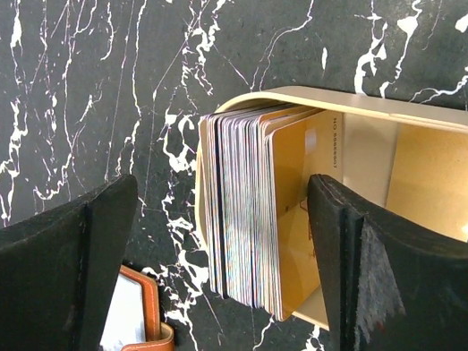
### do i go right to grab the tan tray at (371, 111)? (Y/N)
Y.

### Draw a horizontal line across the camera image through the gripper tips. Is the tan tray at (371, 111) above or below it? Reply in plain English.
The tan tray at (371, 111) appears above the gripper tips in the camera image.

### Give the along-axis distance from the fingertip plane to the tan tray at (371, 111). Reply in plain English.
The tan tray at (371, 111) lies ahead of the gripper tips, along the gripper axis, by 0.005 metres.

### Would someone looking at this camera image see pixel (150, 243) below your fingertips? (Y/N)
Y.

